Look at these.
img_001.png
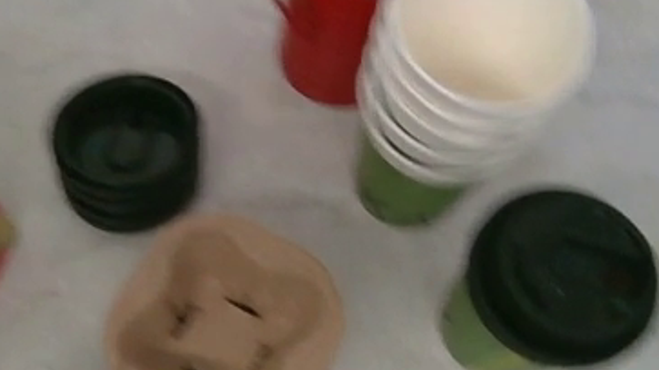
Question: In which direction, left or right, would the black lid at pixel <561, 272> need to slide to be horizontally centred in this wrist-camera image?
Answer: left

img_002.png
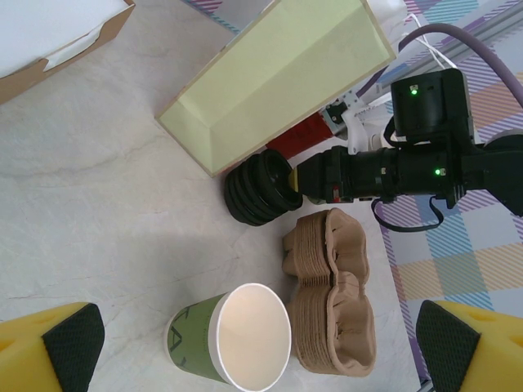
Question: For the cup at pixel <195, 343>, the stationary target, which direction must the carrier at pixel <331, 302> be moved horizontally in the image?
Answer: left

